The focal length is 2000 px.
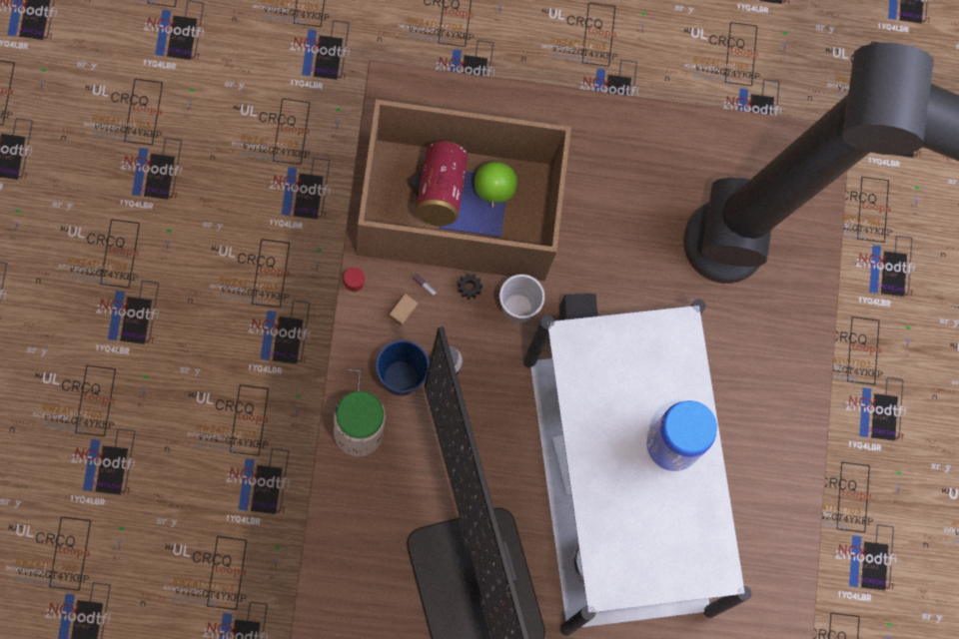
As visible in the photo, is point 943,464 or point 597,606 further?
point 943,464

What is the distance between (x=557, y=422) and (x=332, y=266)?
976mm

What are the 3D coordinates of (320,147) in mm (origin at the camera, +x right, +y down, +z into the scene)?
(-319, -345, 3997)

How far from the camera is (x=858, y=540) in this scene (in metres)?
3.887

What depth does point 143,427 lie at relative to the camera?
3834mm

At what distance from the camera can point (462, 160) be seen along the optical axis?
3.093 meters

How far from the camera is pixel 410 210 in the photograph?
10.381 ft

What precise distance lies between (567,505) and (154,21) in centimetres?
153.4

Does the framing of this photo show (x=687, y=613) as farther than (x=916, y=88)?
Yes

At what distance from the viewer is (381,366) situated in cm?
304.7

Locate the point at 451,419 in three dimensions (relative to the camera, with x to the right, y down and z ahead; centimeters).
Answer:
(-3.9, 13.9, 275.6)

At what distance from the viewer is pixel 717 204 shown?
3.052m

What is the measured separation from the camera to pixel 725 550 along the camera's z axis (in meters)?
2.810

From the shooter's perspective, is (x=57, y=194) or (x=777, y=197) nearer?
(x=777, y=197)

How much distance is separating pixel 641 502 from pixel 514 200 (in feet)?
1.980

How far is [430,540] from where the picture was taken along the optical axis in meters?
3.034

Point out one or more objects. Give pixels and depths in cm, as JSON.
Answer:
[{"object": "jar", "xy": [681, 435], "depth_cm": 269.9}, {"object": "cup", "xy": [521, 298], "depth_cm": 314.3}]

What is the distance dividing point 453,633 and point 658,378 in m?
0.508
